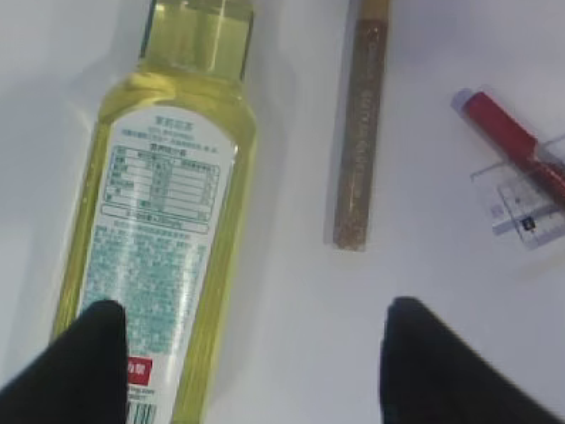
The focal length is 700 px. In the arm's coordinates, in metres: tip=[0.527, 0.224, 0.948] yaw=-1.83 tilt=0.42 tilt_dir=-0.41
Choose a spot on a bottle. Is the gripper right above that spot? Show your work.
Bottle: at (167, 216)
Going straight down, the gripper lands at: (225, 270)
Error right in the picture ≈ -0.020 m
Error up in the picture ≈ 0.018 m
Picture right, in the arm's axes = (cos(yaw), sin(yaw)) = (cos(-1.83), sin(-1.83)) = (-0.256, -0.967)
Picture up, in the arm's axes = (-sin(yaw), cos(yaw)) = (0.967, -0.256)
Move = error right · picture right + error up · picture up = -0.020 · (-0.256, -0.967) + 0.018 · (0.967, -0.256) = (0.023, 0.015) m
Target = tip + move = (0.527, 0.224) + (0.023, 0.015) = (0.550, 0.239) m
Distance to move = √(0.023² + 0.015²) = 0.027 m
Lined up (within 0.02 m)? 0.027 ≥ 0.02, so no
